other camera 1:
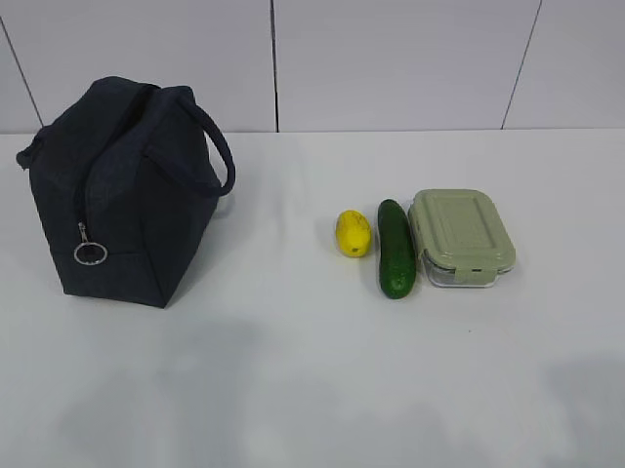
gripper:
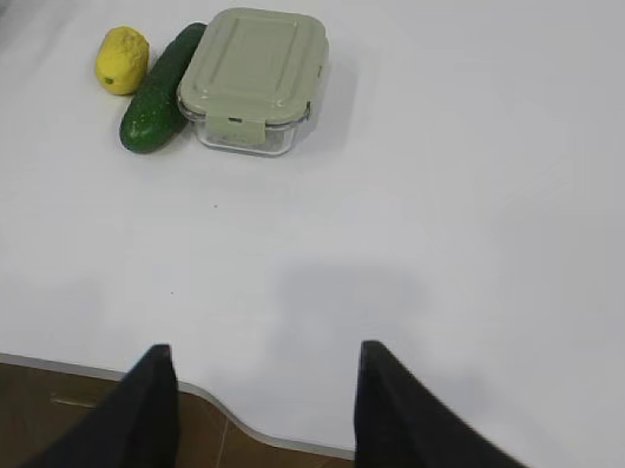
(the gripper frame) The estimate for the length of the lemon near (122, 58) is 6.0 cm.
